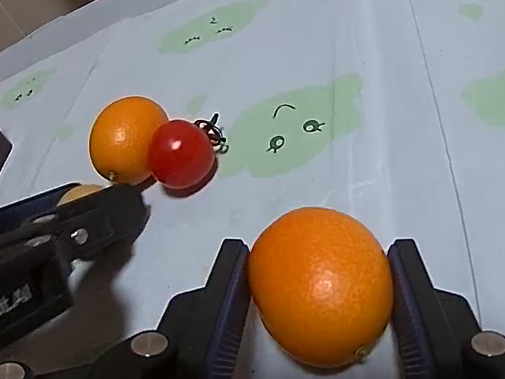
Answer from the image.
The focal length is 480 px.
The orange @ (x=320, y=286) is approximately 3.3 centimeters in width.
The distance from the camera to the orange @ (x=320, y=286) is 10.2 centimeters.
